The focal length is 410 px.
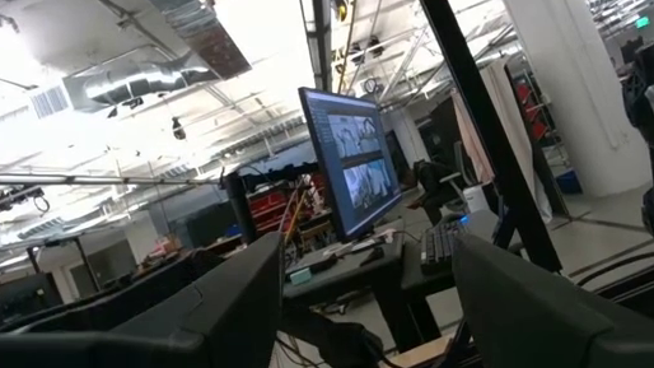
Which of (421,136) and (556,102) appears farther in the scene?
(421,136)

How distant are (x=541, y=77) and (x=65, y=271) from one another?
542.6cm

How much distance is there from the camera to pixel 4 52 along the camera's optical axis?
10.270 feet

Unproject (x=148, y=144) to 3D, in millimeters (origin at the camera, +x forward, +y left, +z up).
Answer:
(5092, 2203, 488)

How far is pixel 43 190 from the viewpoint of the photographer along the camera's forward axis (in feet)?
16.118

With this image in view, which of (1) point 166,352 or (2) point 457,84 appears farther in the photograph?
(2) point 457,84

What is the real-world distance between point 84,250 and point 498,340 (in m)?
5.742

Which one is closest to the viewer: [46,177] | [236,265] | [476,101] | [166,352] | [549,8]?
[166,352]

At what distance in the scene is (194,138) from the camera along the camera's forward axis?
512.1 cm

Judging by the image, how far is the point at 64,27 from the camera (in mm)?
3104

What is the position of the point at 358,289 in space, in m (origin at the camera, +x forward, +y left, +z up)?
(1.173, -0.089, -0.299)

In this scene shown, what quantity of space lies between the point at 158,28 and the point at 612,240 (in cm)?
387.3

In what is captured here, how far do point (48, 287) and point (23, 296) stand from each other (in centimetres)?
20.9

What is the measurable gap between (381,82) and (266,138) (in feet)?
5.279

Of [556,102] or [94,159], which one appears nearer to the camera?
[556,102]

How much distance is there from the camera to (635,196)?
3404 millimetres

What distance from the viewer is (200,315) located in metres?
0.064

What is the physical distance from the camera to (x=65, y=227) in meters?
4.978

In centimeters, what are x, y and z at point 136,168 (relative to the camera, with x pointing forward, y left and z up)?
(508.1, 233.7, 19.0)

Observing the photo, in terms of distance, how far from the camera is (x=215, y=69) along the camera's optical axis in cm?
376.4

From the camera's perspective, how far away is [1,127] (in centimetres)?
368.8

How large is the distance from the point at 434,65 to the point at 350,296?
451.4cm

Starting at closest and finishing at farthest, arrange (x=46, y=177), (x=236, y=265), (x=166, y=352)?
1. (x=166, y=352)
2. (x=236, y=265)
3. (x=46, y=177)
